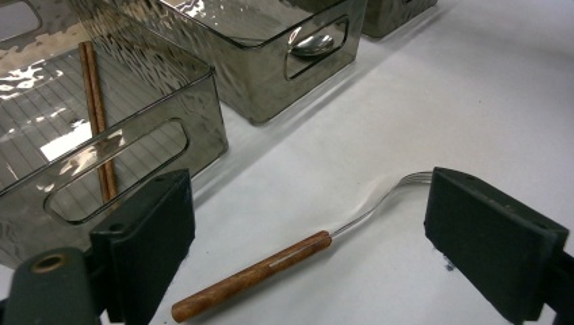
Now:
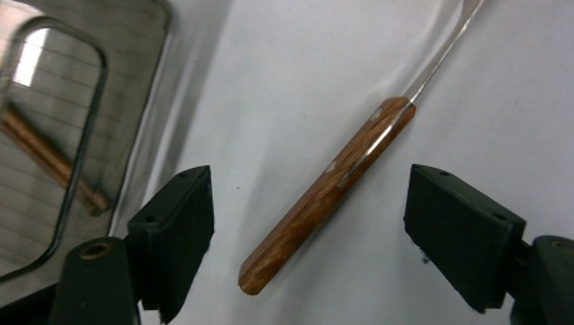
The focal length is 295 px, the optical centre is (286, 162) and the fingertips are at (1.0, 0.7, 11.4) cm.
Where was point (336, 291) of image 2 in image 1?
out of view
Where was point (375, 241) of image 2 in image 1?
out of view
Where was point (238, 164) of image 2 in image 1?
[216, 238]
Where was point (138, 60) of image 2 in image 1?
[195, 162]
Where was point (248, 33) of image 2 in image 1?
[260, 175]
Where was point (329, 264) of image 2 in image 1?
out of view
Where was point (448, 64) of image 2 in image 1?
[361, 231]
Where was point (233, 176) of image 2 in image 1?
[209, 244]
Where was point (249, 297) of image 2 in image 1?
out of view
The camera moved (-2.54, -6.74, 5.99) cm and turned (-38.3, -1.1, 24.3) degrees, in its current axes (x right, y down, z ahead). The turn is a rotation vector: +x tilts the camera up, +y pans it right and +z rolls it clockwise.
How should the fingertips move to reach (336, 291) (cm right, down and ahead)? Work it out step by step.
Same point in image 1: out of view, so can't triangulate
Depth: about 12.9 cm
Right of the camera = (x - centre x) * depth / focal length = (336 - 286) * 12.9 / 295 = 2.2 cm
Down from the camera = (y - centre y) * depth / focal length = (291 - 162) * 12.9 / 295 = 5.6 cm
From the fingertips = (right, down, depth) - fingertips = (2.2, 5.6, 12.9) - (1.0, 0.7, 11.4) = (1.2, 4.9, 1.5) cm
Between the fingers? no
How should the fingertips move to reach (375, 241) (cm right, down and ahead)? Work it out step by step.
Same point in image 1: out of view, so can't triangulate
Depth: about 12.6 cm
Right of the camera = (x - centre x) * depth / focal length = (375 - 286) * 12.6 / 295 = 3.8 cm
Down from the camera = (y - centre y) * depth / focal length = (241 - 162) * 12.6 / 295 = 3.4 cm
From the fingertips = (right, down, depth) - fingertips = (3.8, 3.4, 12.6) - (1.0, 0.7, 11.4) = (2.8, 2.7, 1.2) cm
Between the fingers? no
